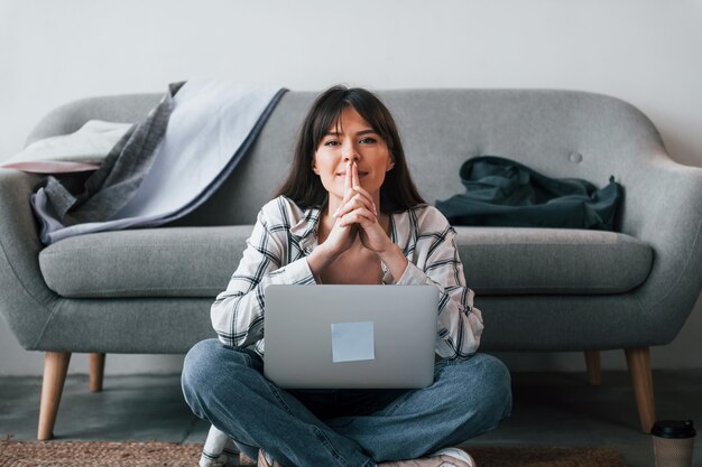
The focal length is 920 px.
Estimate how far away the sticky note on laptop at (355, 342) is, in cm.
152.9
